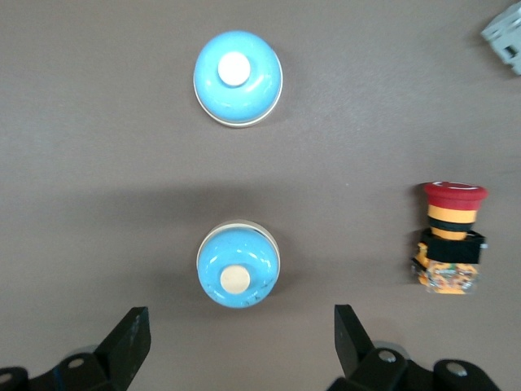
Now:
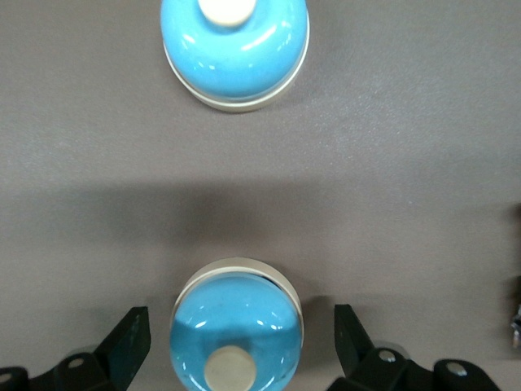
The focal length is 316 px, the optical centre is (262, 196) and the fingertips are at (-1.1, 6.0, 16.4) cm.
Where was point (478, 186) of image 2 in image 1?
[389, 175]
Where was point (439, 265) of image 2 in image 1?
[365, 224]
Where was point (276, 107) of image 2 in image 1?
[263, 124]
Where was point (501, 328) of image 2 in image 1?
[404, 264]
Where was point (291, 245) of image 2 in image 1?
[272, 212]
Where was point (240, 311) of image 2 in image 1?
[241, 247]
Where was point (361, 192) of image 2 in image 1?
[316, 178]
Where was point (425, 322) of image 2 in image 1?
[357, 260]
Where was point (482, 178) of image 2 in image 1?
[391, 170]
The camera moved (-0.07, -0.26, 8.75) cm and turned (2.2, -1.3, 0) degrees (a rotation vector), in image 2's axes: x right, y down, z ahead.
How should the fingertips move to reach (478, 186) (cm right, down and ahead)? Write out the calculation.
Same point in image 1: (389, 175)
Lens distortion: small
Without the rotation = (389, 175) rotated by (-2.2, 1.3, 0) degrees = (397, 187)
Shift in x = 397 - 478 = -81 px
Pixels from centre = 397 - 262 = 135 px
Depth = (focal length × move right - pixels from centre × move ahead) / shift = (316 × (-0.07) - 135 × 8.75) / (-81) = (-22.12 - 1181.25) / (-81) = -1203.37 / (-81) = 14.9 cm
Right of the camera = (x - centre x) × depth / focal length = (478 - 262) × 14.9 / 316 = 10.2 cm
Down from the camera = (y - centre y) × depth / focal length = (186 - 196) × 14.9 / 316 = -0.5 cm
Offset = (right, down, depth) - fingertips = (10.2, -0.5, 14.9) - (-1.1, 6.0, 16.4) = (11.3, -6.5, -1.5) cm
Between the fingers? no
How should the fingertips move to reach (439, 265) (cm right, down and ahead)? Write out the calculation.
Same point in image 1: (365, 224)
Lens distortion: small
Without the rotation = (365, 224) rotated by (-2.2, 1.3, 0) degrees = (373, 237)
Shift in x = 373 - 439 = -66 px
Pixels from centre = 373 - 262 = 111 px
Depth = (focal length × move right - pixels from centre × move ahead) / shift = (316 × (-0.07) - 111 × 8.75) / (-66) = (-22.12 - 971.25) / (-66) = -993.37 / (-66) = 15.1 cm
Right of the camera = (x - centre x) × depth / focal length = (439 - 262) × 15.1 / 316 = 8.5 cm
Down from the camera = (y - centre y) × depth / focal length = (265 - 196) × 15.1 / 316 = 3.3 cm
Offset = (right, down, depth) - fingertips = (8.5, 3.3, 15.1) - (-1.1, 6.0, 16.4) = (9.6, -2.7, -1.3) cm
Between the fingers? no
